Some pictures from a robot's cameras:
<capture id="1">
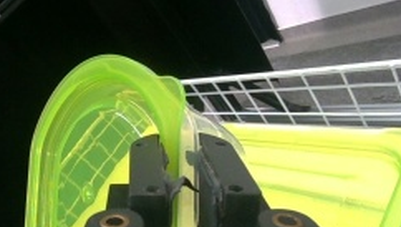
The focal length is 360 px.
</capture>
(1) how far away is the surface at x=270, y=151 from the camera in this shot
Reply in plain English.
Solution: That's 21.2 cm.
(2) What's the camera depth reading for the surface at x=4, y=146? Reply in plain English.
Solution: 109.3 cm from the camera.
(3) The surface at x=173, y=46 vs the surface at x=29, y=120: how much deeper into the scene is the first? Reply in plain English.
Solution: by 35.1 cm
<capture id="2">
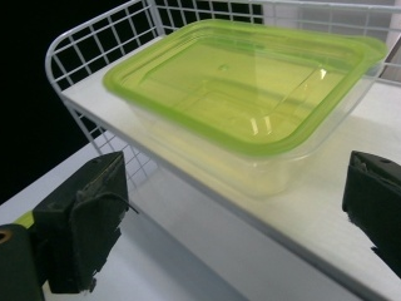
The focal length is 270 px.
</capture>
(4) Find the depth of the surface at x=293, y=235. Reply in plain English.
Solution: Roughly 13.0 cm.
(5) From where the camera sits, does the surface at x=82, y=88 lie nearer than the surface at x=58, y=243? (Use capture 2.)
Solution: No.
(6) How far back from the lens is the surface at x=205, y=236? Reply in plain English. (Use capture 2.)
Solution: Roughly 34.7 cm from the viewpoint.
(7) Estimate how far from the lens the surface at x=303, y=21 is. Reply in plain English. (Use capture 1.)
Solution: Close to 195.8 cm.
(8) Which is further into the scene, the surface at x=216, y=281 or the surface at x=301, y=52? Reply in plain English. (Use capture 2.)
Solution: I'd go with the surface at x=216, y=281.
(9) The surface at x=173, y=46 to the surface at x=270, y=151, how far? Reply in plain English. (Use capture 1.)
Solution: It comes to 133.2 cm.
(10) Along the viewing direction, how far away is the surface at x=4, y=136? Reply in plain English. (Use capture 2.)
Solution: 110.3 cm from the camera.
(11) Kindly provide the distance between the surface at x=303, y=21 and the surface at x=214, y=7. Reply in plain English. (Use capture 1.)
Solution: Just about 75.9 cm.
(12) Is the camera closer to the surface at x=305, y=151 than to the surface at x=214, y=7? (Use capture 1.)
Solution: Yes.
